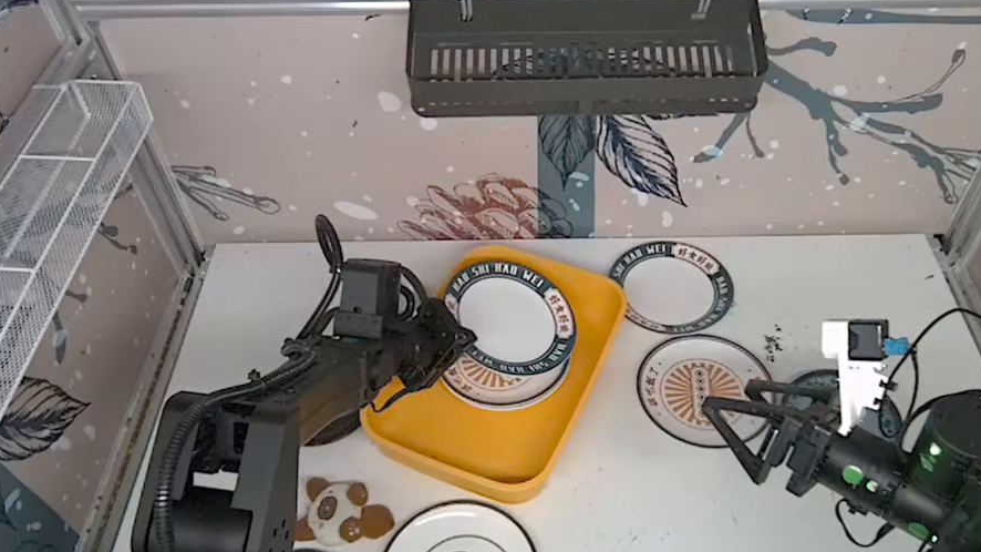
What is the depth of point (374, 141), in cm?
112.7
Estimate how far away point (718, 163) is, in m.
1.170
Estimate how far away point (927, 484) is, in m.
0.579
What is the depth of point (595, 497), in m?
0.962
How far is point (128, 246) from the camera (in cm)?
112.1
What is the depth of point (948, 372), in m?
1.081
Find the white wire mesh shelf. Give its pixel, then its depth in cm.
(95, 126), 93.9 cm
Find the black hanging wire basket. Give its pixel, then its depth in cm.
(702, 52), 95.4 cm
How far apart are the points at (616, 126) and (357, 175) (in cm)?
38.1
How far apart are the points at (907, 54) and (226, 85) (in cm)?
88.4
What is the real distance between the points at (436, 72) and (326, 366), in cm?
41.1
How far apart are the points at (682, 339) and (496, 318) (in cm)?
25.6
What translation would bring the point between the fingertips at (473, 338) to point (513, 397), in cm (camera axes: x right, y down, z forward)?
5.0, 7.5, 1.5
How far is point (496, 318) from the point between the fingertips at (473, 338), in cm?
9.9
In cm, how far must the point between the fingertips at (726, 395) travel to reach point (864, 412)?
11.5
